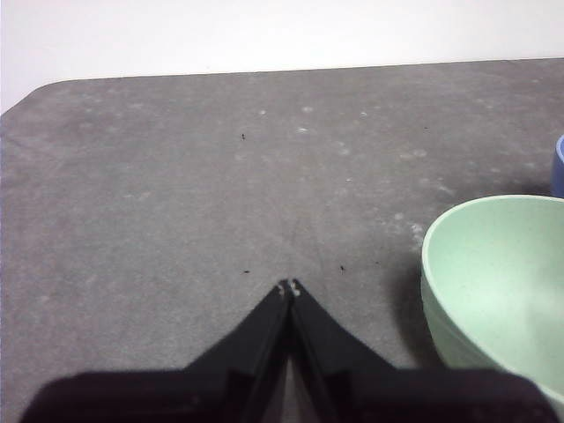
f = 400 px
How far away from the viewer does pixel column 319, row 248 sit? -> about 33.2 centimeters
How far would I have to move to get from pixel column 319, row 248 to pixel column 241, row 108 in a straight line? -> about 33.5 centimeters
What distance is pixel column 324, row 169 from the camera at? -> about 44.1 centimeters
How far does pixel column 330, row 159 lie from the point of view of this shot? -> about 45.9 centimeters
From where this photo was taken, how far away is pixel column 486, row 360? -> about 16.2 centimeters
